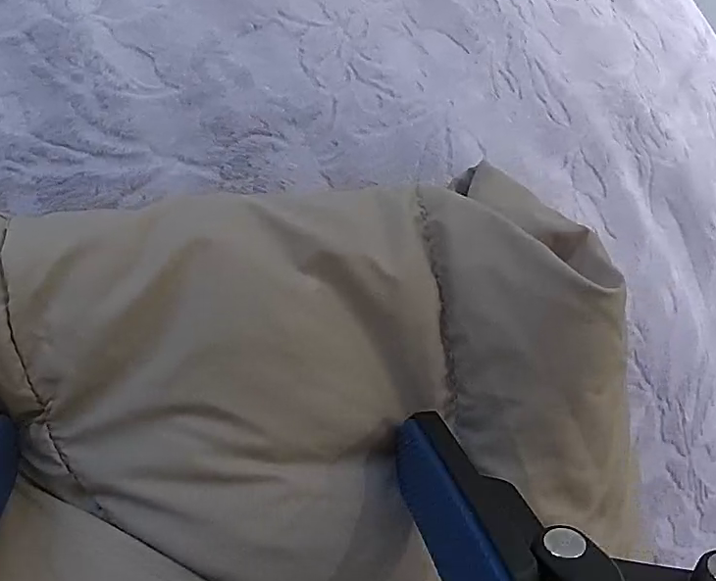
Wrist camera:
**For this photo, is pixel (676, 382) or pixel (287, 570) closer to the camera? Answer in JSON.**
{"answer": "pixel (287, 570)"}

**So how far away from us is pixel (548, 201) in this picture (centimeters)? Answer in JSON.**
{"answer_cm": 24.9}

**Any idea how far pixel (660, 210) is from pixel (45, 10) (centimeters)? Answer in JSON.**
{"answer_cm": 28.9}

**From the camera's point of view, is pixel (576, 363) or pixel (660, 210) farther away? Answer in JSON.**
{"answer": "pixel (660, 210)"}

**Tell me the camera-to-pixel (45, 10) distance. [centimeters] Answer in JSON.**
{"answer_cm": 18.5}

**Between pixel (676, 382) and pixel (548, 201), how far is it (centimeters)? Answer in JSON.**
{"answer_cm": 10.9}

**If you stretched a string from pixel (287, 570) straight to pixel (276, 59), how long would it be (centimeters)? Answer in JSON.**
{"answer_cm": 18.1}

